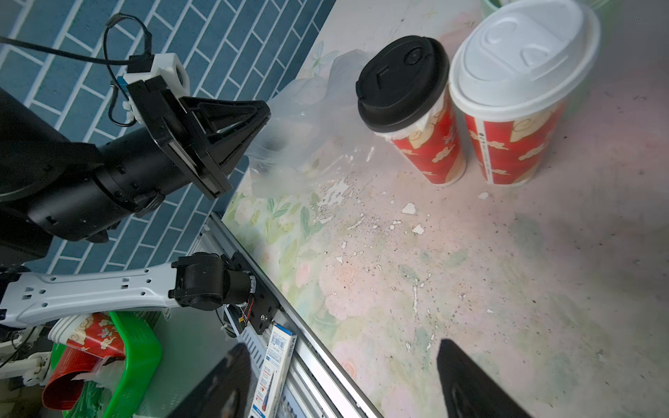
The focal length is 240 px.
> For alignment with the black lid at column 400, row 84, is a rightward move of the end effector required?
Yes.
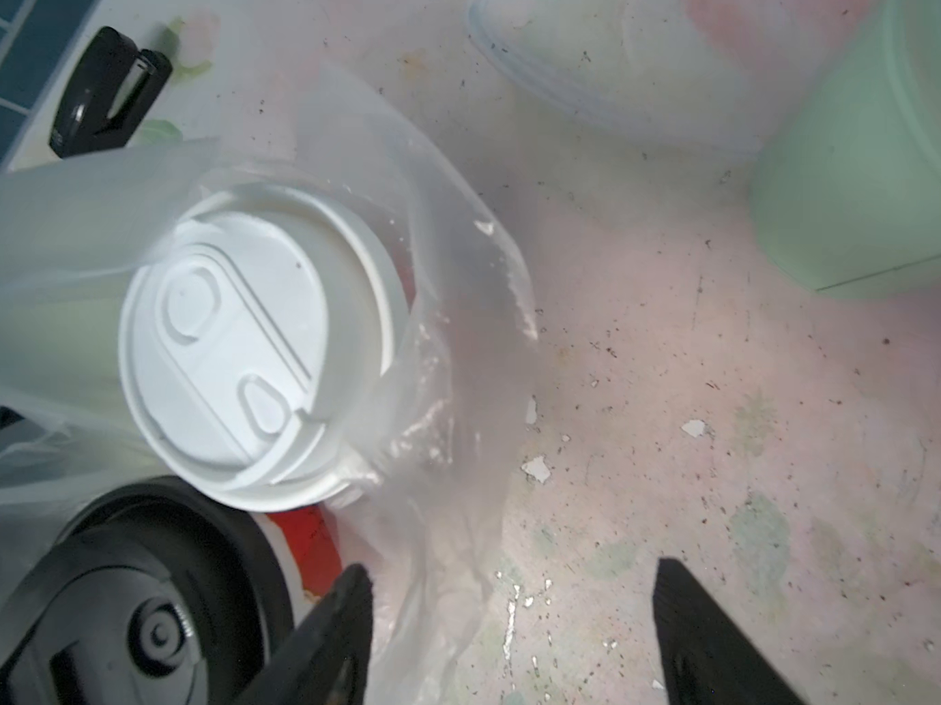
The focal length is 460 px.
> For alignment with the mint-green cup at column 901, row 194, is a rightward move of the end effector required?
Yes.
